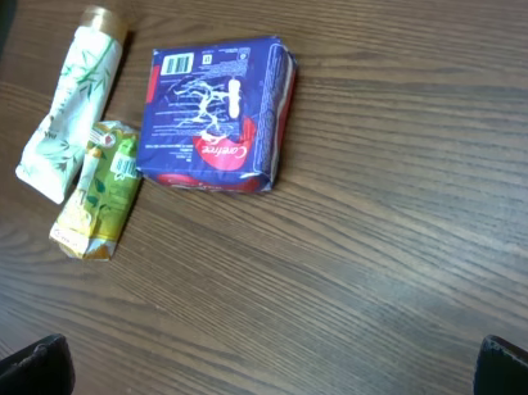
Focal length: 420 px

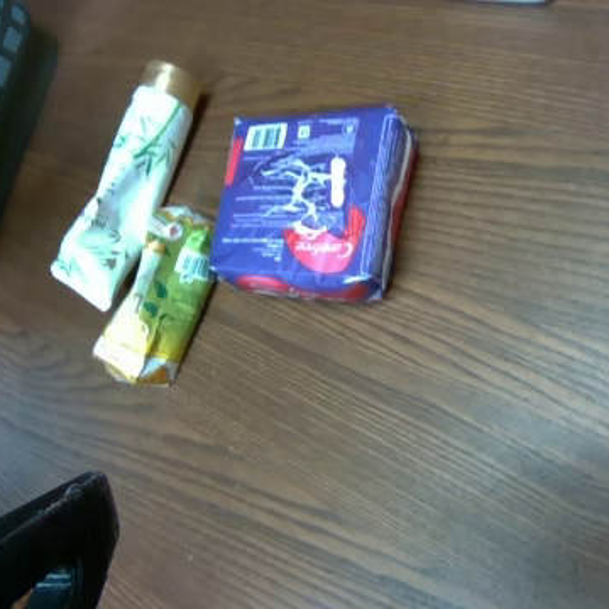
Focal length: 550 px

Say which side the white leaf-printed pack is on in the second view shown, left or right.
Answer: left
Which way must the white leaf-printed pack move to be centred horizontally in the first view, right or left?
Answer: right
